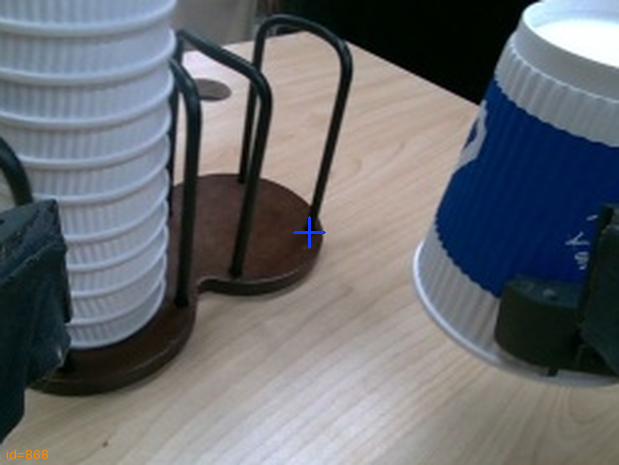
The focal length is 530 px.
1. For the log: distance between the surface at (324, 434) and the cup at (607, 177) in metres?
roughly 0.167 metres
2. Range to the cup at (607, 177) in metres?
roughly 0.132 metres
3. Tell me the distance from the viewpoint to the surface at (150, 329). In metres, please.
roughly 0.255 metres
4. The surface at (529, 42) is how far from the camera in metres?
roughly 0.139 metres
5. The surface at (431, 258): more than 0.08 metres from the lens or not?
yep
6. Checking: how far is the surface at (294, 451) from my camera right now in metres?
roughly 0.235 metres
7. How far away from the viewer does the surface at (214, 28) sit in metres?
roughly 2.049 metres
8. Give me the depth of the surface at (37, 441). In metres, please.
roughly 0.214 metres
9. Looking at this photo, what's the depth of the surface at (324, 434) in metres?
roughly 0.244 metres
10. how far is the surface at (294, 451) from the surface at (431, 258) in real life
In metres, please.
roughly 0.114 metres
